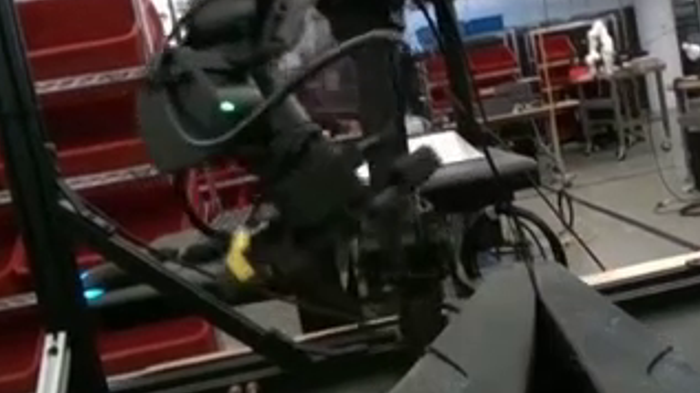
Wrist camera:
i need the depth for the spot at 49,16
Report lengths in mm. 2259
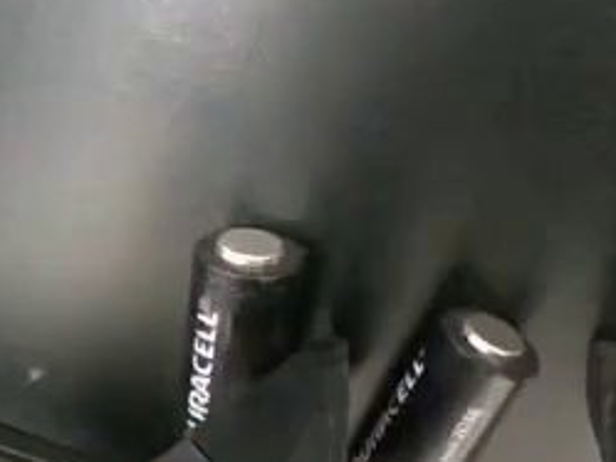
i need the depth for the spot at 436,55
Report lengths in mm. 93
